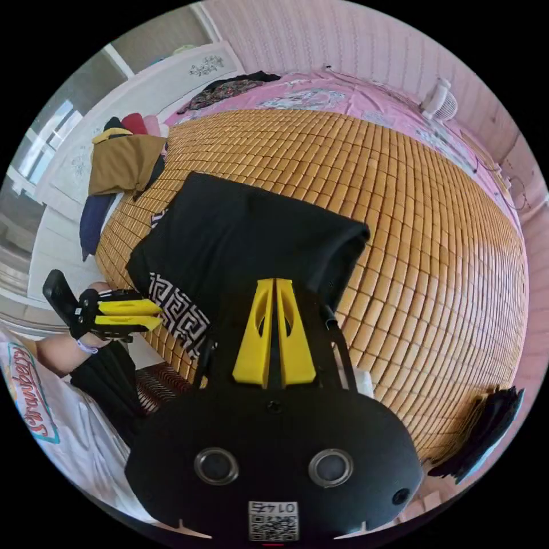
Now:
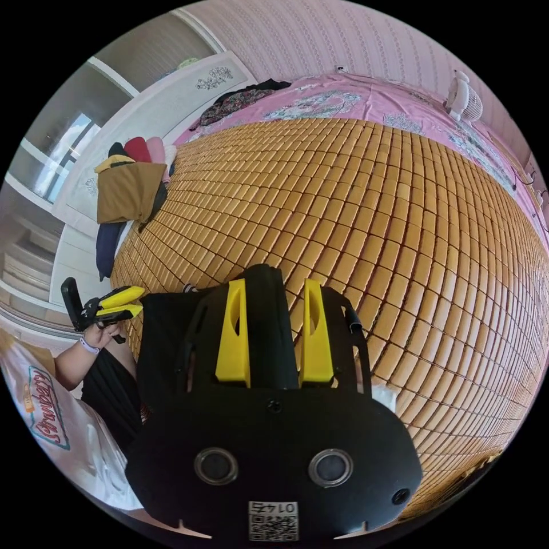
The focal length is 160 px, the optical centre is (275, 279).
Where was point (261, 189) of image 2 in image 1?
[264, 158]
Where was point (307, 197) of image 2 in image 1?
[303, 164]
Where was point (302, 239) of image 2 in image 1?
[302, 190]
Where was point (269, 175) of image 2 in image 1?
[270, 148]
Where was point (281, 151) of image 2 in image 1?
[278, 132]
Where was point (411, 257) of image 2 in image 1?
[380, 202]
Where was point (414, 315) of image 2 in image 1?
[387, 235]
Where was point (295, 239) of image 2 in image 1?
[297, 190]
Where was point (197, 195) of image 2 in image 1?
[201, 163]
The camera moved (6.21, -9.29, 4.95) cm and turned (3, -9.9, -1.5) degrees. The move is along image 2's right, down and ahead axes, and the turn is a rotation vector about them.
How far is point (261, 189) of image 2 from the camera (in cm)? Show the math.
Match in image 1: (264, 158)
Lens distortion: too large to triangulate
Depth by eye: about 26.4 cm
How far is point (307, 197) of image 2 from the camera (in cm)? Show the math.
Match in image 1: (303, 164)
Lens distortion: too large to triangulate
Depth by eye: about 22.4 cm
